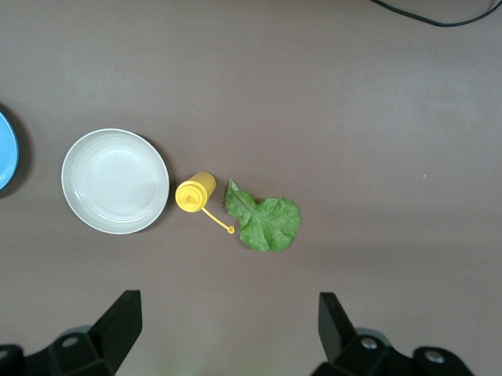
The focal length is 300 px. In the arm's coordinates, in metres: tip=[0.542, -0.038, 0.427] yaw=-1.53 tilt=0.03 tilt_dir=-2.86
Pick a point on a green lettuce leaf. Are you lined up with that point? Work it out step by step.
Green lettuce leaf: pixel (269, 222)
Spot straight below the gripper: (243, 187)
Gap right in the picture: about 0.048 m
Gap up in the picture: about -0.067 m
Picture right, in the arm's axes = (cos(yaw), sin(yaw)) = (cos(-1.53), sin(-1.53)) = (0.041, -0.999)
Picture up, in the arm's axes = (-sin(yaw), cos(yaw)) = (0.999, 0.041)
Move = gap right * picture right + gap up * picture up = 0.048 * (0.041, -0.999) + (-0.067) * (0.999, 0.041) = (-0.065, -0.051) m
Goal = tip + move = (0.542, -0.038) + (-0.065, -0.051) = (0.477, -0.089) m
Distance to move = sqrt((-0.065)^2 + (-0.051)^2) = 0.083 m
Lined up (within 0.02 m)? 0.083 >= 0.02, so no
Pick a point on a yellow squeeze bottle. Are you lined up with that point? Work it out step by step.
Yellow squeeze bottle: pixel (194, 192)
Spot straight below the gripper: (243, 187)
Gap right in the picture: about -0.067 m
Gap up in the picture: about 0.016 m
Picture right, in the arm's axes = (cos(yaw), sin(yaw)) = (cos(-1.53), sin(-1.53)) = (0.041, -0.999)
Picture up, in the arm's axes = (-sin(yaw), cos(yaw)) = (0.999, 0.041)
Move = gap right * picture right + gap up * picture up = -0.067 * (0.041, -0.999) + 0.016 * (0.999, 0.041) = (0.013, 0.068) m
Goal = tip + move = (0.542, -0.038) + (0.013, 0.068) = (0.555, 0.030) m
Distance to move = sqrt(0.013^2 + 0.068^2) = 0.069 m
Lined up (within 0.02 m)? 0.069 >= 0.02, so no
